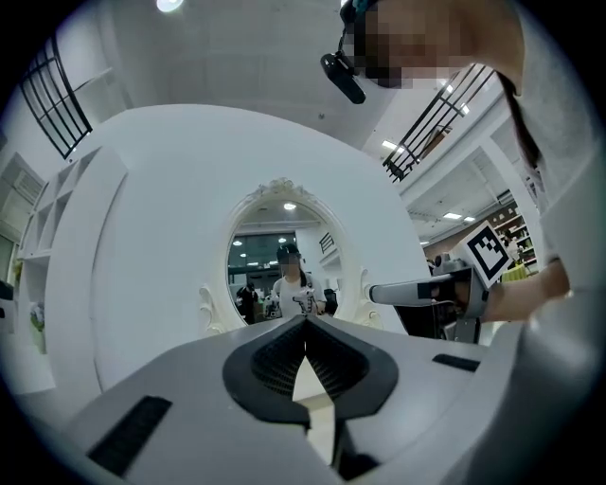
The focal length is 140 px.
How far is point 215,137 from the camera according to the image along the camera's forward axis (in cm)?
60.6

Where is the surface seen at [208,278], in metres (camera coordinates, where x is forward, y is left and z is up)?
(0.414, 0.303, -0.112)

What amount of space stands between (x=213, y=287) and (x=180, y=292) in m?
0.142

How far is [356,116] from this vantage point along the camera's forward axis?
311.0cm

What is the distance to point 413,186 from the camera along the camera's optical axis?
224.3cm

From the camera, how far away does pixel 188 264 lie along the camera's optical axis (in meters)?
0.427

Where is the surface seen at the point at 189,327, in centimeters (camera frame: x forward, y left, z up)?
(36.8, 37.6, -28.1)

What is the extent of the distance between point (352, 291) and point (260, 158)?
2.371 feet

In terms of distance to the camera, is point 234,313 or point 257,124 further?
point 257,124

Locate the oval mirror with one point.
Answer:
[281,261]

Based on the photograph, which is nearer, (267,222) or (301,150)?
(267,222)

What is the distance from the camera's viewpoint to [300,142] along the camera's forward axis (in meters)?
0.730

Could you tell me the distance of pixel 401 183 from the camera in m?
2.329

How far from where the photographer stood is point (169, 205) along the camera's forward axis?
46.2 cm

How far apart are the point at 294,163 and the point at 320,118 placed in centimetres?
406.5

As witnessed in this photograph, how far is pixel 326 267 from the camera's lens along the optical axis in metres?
0.572

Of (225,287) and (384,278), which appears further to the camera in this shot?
(384,278)

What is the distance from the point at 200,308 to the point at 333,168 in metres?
0.879
